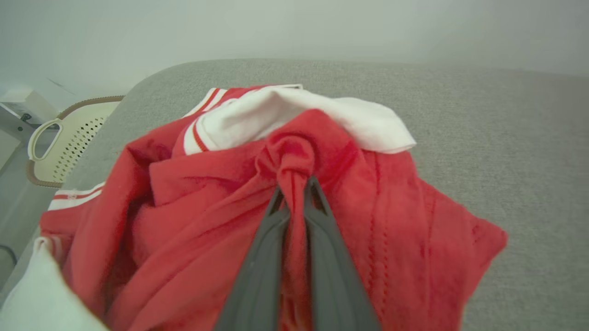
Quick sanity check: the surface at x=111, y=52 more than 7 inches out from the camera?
yes
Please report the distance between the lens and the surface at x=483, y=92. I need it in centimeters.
20.5 centimeters from the camera.
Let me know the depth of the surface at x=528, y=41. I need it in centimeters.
The camera is 32.0 centimeters from the surface at x=528, y=41.
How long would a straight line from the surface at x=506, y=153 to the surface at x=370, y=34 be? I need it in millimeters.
I get 267 millimeters.
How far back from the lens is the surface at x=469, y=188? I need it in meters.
0.144 meters from the camera.
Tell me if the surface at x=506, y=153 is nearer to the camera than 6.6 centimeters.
no
